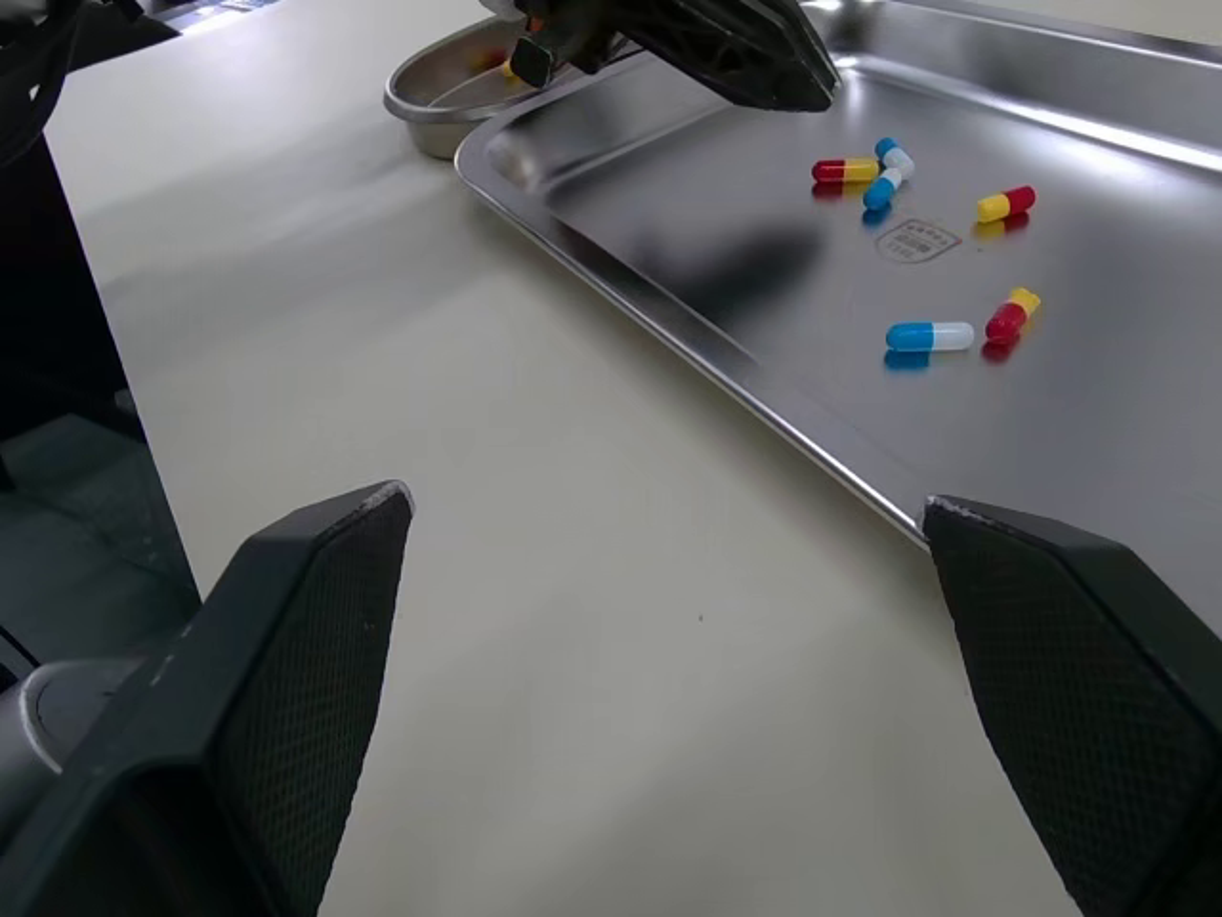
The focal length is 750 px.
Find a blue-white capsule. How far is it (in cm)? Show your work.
Pixel: (909, 335)
Edges: (886, 336), (974, 336)
Size in pixels = 974 - 886 = 88 px
Real size ≈ 2.3 cm
Depth = focal length * real size / size in pixels = 750 * 2.3 / 88 = 19.6 cm
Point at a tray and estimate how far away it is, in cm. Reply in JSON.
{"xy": [669, 191], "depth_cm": 28.0}
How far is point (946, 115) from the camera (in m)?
0.284
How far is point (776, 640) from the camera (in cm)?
15.2
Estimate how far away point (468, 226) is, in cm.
29.5
